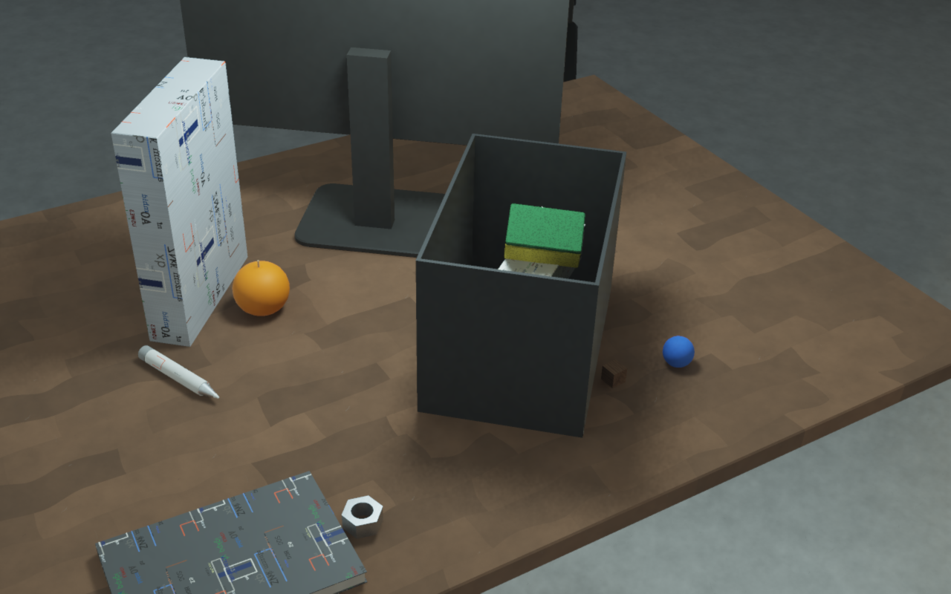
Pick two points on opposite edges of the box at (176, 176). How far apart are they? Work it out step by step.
Actual span ≈ 33.0 cm
Endpoints: (165, 76), (195, 337)
Apparent span = √((195 - 165)² + (337 - 76)²) = 263 px
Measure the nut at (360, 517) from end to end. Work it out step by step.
Actual span ≈ 4.3 cm
Endpoints: (342, 521), (382, 513)
Apparent span = √((382 - 342)² + (521 - 513)²) = 41 px
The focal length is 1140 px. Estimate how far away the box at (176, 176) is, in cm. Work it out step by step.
Depth = focal length × actual span / apparent span = 1140 × 33.0 / 263 = 143.0 cm
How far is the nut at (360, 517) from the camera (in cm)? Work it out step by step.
Depth = focal length × actual span / apparent span = 1140 × 4.3 / 41 = 119.6 cm
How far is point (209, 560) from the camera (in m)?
1.15
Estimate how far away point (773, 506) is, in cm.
234.0
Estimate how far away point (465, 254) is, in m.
1.52
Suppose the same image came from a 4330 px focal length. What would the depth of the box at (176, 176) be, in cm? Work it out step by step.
Depth = focal length × actual span / apparent span = 4330 × 33.0 / 263 = 543.3 cm
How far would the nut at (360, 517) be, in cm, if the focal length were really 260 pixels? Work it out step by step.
Depth = focal length × actual span / apparent span = 260 × 4.3 / 41 = 27.3 cm
